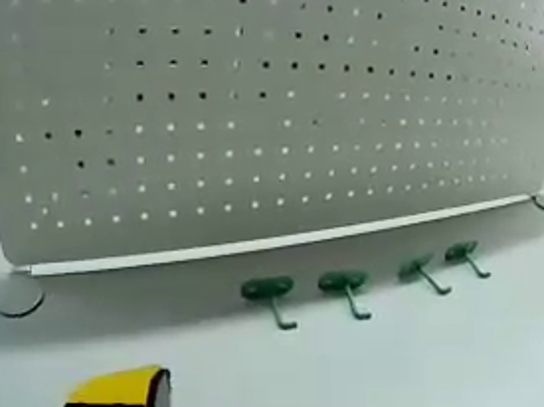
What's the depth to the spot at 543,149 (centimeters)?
In camera coordinates, the spot at 543,149 has a depth of 52.7 centimeters.

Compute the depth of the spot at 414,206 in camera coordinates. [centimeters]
The distance from the camera to the spot at 414,206 is 47.2 centimeters.

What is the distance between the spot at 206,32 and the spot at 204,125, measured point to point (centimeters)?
The Euclidean distance from the spot at 206,32 to the spot at 204,125 measures 7.6 centimeters.

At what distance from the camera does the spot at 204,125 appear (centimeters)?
The spot at 204,125 appears at a camera distance of 34.1 centimeters.

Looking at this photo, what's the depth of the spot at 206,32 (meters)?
The camera sees the spot at 206,32 at a depth of 0.307 meters.

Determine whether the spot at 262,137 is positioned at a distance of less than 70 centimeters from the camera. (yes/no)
Yes

